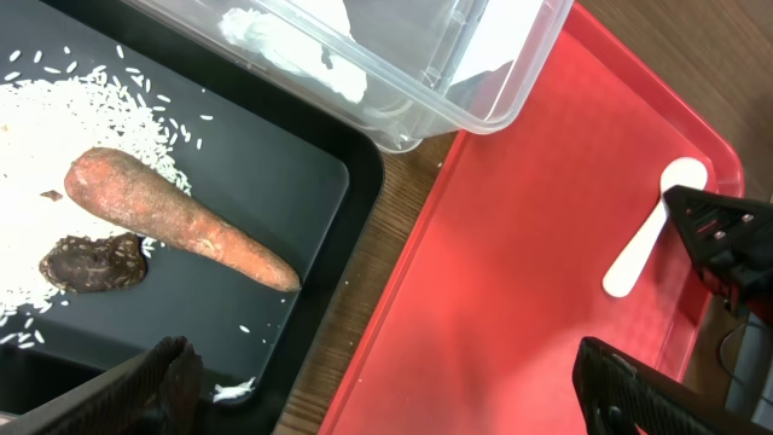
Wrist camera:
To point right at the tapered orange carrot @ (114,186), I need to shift 12.5 cm to the left and 0.7 cm up.
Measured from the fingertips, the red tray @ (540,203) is 25.0 cm away.
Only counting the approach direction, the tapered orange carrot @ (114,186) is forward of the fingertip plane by 9.5 cm.
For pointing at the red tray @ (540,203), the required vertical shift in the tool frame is down.
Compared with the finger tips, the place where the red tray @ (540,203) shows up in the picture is higher.
